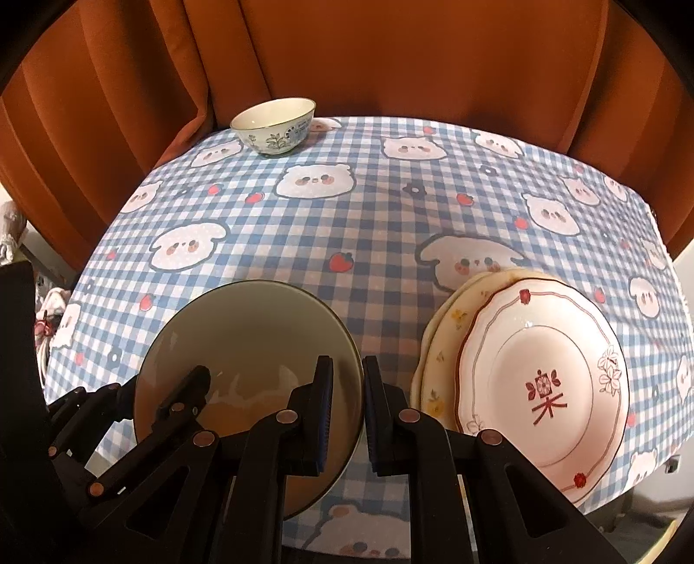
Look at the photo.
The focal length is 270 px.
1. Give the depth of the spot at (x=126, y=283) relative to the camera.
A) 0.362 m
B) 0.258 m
B
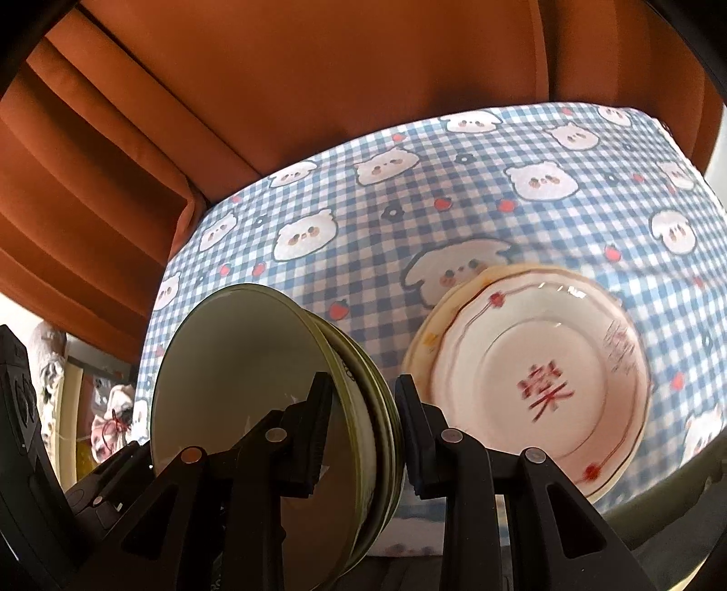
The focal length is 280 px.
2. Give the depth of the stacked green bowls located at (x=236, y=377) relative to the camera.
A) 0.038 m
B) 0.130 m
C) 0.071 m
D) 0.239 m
B
